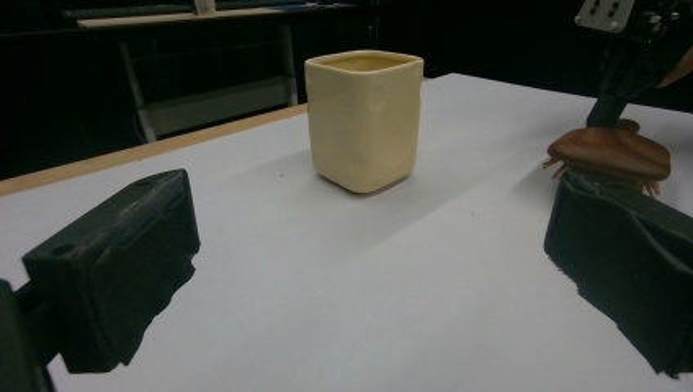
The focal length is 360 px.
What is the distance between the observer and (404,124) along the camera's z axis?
11.91 inches

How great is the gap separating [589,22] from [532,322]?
30.3cm

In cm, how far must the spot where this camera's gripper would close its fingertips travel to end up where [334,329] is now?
11.0

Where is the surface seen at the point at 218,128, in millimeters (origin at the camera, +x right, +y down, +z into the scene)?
(-185, -98, 517)

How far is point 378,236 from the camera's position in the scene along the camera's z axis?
270 mm

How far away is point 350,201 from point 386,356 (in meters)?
0.153

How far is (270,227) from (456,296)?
0.147 meters

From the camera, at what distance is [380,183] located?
314 millimetres

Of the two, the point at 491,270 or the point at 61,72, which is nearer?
the point at 491,270

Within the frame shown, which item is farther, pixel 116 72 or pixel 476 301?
pixel 116 72

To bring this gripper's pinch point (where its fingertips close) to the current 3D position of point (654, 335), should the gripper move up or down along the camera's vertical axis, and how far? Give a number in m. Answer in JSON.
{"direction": "down", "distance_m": 0.018}

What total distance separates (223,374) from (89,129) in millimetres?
1614

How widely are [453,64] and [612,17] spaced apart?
72.2cm

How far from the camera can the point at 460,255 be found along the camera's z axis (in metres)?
0.249

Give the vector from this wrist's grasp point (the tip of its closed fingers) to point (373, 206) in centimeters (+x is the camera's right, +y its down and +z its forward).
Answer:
(1.4, 0.3, 19.2)

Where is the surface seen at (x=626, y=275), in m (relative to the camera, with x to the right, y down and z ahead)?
(0.054, 0.015, 0.067)

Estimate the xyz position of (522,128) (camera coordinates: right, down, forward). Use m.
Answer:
(0.228, -0.086, 0.453)

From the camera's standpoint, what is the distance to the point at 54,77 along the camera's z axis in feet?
4.246

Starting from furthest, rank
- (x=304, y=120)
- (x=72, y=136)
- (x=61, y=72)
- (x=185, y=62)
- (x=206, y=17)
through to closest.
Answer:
(x=185, y=62)
(x=72, y=136)
(x=61, y=72)
(x=206, y=17)
(x=304, y=120)

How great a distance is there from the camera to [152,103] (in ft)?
5.015

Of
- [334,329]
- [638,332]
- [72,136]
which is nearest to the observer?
[638,332]

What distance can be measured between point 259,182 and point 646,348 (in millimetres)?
319

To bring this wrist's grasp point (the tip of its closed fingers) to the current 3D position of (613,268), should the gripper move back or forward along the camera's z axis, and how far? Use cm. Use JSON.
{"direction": "back", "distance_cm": 4.3}

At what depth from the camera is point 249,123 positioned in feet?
1.747

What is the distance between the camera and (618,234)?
69 mm

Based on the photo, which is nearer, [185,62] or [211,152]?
[211,152]

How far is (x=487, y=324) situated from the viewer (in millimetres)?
199
